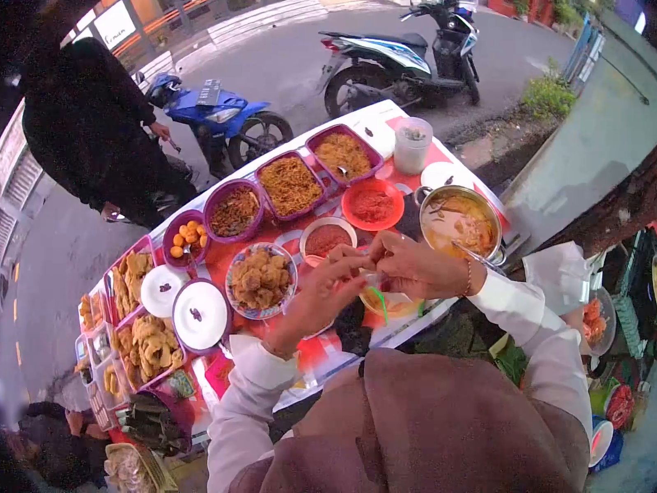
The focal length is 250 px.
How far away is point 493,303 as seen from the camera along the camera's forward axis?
0.28 meters

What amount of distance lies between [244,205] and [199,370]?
56.9 cm

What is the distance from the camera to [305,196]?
2.688 feet

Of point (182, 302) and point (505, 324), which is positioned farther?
point (182, 302)

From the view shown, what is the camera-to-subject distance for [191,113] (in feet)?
3.28

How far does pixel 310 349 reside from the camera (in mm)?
689

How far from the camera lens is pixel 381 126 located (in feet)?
2.91

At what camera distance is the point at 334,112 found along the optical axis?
1658mm

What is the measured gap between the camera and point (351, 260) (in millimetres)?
326

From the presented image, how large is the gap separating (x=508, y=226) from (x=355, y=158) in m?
0.59

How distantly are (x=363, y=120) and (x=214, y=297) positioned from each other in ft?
2.73

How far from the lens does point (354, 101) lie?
5.078ft

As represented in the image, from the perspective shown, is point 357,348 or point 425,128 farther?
point 425,128

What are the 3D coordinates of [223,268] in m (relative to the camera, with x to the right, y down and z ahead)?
(-0.361, 0.074, 0.811)

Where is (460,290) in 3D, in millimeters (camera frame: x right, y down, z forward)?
(166, 55, 284)

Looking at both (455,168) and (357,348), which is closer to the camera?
(357,348)

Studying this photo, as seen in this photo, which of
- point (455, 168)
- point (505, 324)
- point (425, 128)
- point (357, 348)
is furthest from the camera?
point (455, 168)

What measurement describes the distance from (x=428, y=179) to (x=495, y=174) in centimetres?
177.9

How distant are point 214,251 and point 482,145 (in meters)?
2.23

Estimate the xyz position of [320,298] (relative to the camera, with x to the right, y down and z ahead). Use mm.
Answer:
(-10, 65, 316)

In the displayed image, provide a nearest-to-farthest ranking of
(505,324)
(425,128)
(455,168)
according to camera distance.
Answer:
(505,324)
(425,128)
(455,168)

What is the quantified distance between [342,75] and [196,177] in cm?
120.2

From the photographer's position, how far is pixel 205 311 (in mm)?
678
